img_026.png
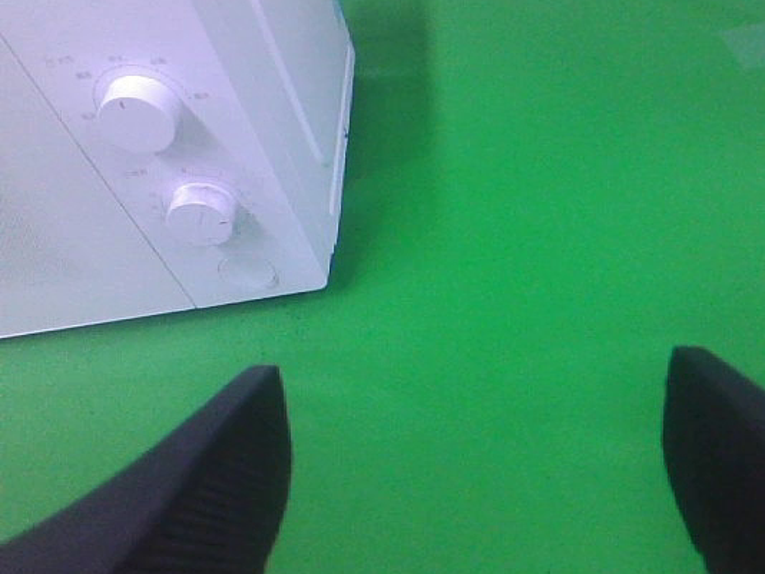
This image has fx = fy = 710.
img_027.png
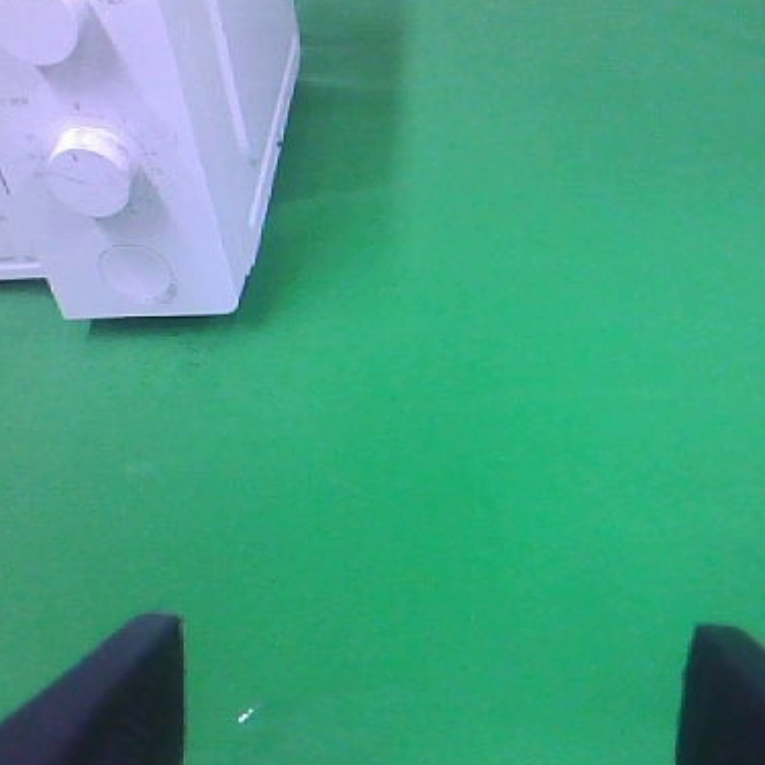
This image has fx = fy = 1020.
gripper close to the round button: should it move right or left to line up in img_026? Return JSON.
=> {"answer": "left"}
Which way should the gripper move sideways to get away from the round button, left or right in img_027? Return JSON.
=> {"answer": "right"}
